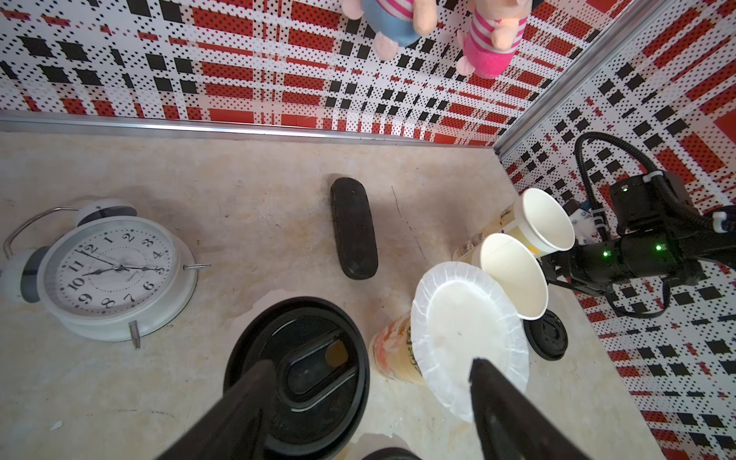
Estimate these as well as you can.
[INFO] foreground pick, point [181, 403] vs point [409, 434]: point [181, 403]
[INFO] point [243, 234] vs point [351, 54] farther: point [351, 54]
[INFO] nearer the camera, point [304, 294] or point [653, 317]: point [304, 294]
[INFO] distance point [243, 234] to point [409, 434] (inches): 13
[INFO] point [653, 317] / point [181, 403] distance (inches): 29
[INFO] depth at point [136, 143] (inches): 14
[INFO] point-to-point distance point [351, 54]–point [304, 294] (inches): 14
